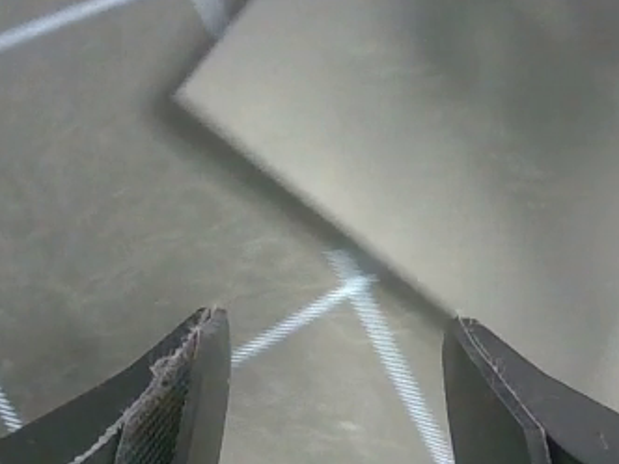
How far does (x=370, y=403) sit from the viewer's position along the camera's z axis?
0.236 meters

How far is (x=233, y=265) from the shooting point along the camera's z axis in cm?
22.4

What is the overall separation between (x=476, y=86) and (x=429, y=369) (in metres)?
0.101

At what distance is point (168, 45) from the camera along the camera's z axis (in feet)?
0.733

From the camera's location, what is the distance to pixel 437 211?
25.0 cm

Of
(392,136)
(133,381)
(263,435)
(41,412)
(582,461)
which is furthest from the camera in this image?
(392,136)

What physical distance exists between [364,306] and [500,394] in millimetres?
138

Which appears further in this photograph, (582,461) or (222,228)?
(222,228)

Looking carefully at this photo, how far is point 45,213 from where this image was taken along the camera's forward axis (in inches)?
8.18

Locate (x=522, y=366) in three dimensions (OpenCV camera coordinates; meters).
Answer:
(0.033, 0.021, 0.112)

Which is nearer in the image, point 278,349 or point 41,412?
point 41,412

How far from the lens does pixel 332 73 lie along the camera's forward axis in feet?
0.790

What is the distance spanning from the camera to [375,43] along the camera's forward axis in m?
0.247

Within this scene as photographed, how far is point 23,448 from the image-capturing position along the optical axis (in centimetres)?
8.4

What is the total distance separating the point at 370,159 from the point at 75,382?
114 millimetres

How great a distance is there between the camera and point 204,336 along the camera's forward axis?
0.133 meters

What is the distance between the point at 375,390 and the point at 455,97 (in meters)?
0.105

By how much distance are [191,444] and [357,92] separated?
15.5 cm

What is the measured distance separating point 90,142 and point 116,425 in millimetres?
138

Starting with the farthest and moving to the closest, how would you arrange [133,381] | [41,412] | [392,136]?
[392,136] → [41,412] → [133,381]

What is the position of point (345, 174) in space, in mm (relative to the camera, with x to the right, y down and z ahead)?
(12, -19, 239)

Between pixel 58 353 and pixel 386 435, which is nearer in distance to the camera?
pixel 58 353

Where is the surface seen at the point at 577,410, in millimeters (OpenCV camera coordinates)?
(35, 23, 92)
